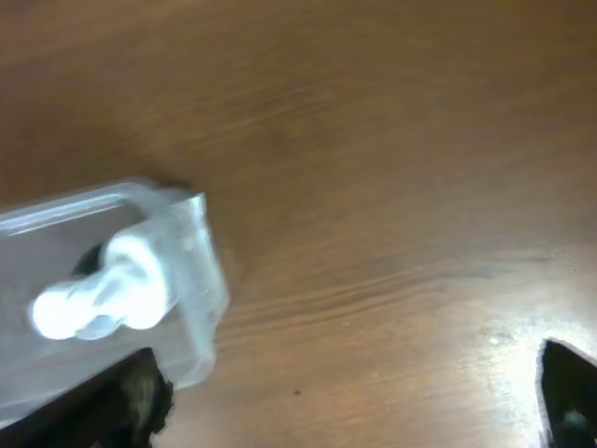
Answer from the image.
is the container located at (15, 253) left of the jaws Answer: Yes
How far in front of the end effector tip, along its axis, is the container (m)? Digits only. Answer: 0.226
